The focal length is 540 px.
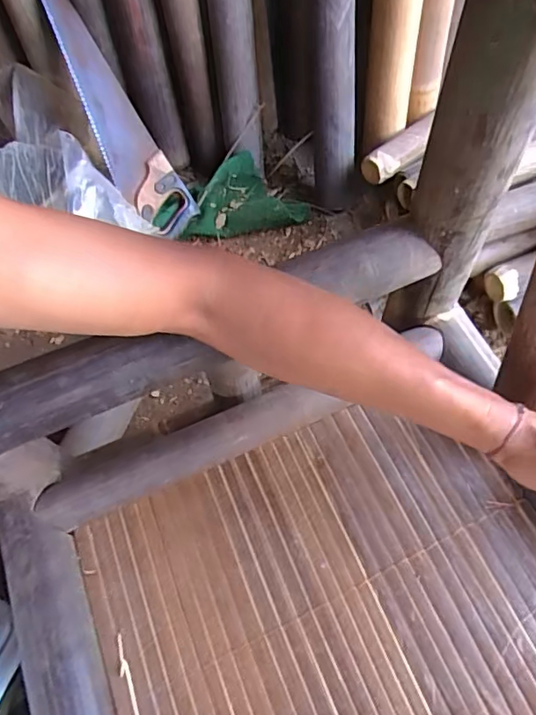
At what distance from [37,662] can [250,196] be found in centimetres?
85.6

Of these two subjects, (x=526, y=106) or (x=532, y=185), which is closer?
(x=526, y=106)

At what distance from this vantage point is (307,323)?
0.358 m

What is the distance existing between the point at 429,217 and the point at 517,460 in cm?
20.5

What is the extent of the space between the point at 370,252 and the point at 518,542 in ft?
0.918

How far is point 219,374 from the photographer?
48.2cm

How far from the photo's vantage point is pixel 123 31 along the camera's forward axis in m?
0.907

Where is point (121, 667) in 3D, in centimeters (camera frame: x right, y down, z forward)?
(-11.7, 24.7, 44.6)

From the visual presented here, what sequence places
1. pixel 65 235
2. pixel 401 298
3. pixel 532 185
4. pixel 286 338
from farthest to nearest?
pixel 532 185 → pixel 401 298 → pixel 286 338 → pixel 65 235

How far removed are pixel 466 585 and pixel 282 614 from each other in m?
0.156

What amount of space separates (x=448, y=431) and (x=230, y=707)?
27.4 centimetres

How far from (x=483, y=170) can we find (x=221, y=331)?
0.217m

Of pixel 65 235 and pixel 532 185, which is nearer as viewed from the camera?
pixel 65 235

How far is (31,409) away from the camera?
40.9 cm

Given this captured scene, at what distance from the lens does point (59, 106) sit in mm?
1007

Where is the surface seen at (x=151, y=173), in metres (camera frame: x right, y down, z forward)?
(-0.217, -0.345, 0.997)

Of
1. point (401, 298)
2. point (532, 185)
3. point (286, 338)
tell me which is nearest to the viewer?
point (286, 338)

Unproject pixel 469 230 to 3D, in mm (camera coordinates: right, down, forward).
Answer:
(163, -103, 429)

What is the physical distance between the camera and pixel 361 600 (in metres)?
0.455

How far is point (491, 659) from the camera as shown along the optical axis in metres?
0.432

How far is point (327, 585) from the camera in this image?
1.514 feet

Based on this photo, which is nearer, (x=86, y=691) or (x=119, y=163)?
(x=86, y=691)

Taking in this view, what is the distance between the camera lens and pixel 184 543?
48.6 centimetres
